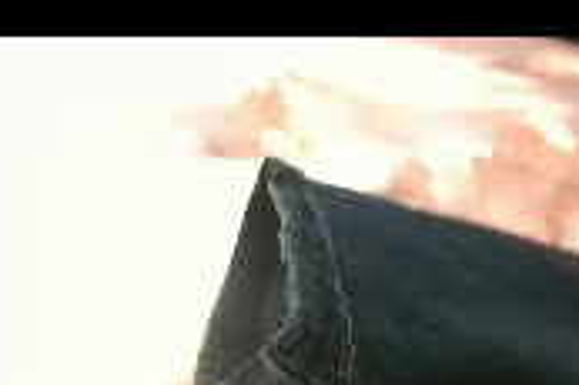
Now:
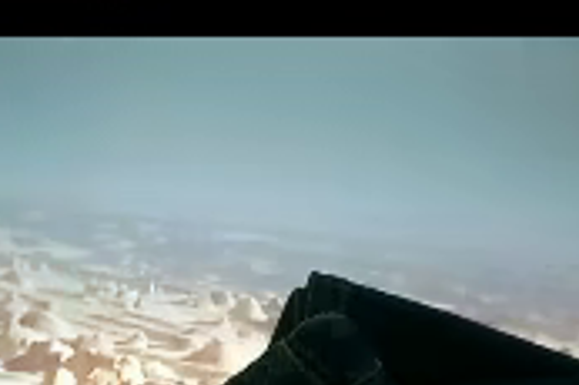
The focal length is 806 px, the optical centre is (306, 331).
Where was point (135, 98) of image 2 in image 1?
out of view
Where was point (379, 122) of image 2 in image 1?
out of view
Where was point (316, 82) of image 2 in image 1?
out of view
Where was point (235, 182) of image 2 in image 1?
out of view
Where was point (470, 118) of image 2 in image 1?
out of view
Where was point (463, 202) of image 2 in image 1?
out of view
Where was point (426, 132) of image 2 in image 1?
out of view
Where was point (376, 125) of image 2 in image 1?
out of view
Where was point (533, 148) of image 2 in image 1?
out of view
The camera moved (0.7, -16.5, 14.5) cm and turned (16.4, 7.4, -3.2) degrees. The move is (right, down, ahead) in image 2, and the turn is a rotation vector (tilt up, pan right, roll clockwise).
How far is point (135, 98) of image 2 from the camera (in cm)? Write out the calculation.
Match in image 1: out of view, so can't triangulate
Depth by eye ≈ 44.8 cm
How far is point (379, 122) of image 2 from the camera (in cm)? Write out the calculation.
Match in image 1: out of view, so can't triangulate
Depth by eye ≈ 44.5 cm
